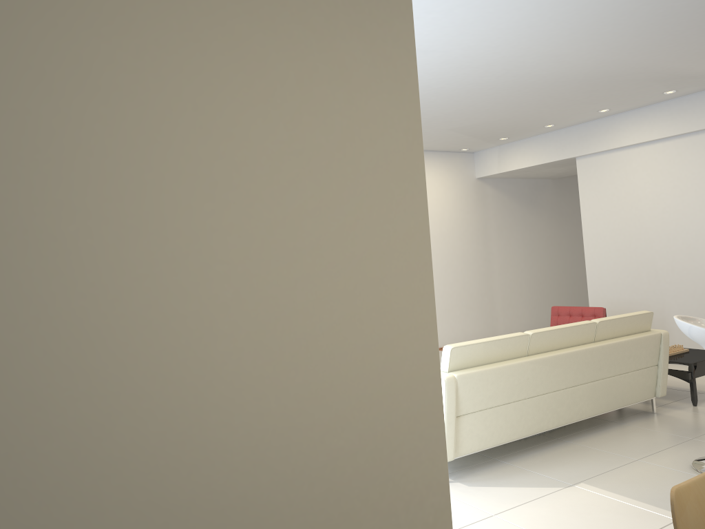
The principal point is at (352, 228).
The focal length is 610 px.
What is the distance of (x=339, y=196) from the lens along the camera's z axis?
1.93 metres

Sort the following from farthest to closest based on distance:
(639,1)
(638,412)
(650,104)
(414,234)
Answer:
(650,104) > (638,412) > (639,1) > (414,234)

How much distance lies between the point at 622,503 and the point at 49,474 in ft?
11.0

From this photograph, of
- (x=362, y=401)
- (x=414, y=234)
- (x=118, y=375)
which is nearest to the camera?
(x=118, y=375)

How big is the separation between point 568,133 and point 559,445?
5.05 metres

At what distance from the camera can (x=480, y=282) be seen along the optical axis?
10.0 metres

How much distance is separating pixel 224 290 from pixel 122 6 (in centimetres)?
81

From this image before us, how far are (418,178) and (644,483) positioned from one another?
3.02m

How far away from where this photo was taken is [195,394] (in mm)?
1647

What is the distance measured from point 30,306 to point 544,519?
313 cm

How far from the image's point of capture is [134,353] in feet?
5.16

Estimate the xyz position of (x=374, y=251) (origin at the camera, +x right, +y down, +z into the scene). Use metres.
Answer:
(0.07, 0.07, 1.99)

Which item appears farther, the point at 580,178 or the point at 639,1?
the point at 580,178

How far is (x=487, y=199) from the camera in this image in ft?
33.6

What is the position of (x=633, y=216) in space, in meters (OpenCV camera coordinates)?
(3.61, -0.15, 7.85)

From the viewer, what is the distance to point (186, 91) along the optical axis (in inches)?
67.0

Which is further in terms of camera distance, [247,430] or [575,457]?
[575,457]

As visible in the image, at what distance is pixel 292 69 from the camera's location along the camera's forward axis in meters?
1.88

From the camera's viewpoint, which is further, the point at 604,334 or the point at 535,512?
the point at 604,334

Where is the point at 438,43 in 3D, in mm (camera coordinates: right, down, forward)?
(672, -1447, 4776)

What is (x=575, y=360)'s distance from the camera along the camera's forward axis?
15.5 ft

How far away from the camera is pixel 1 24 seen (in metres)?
1.47

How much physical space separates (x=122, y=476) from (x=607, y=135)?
308 inches
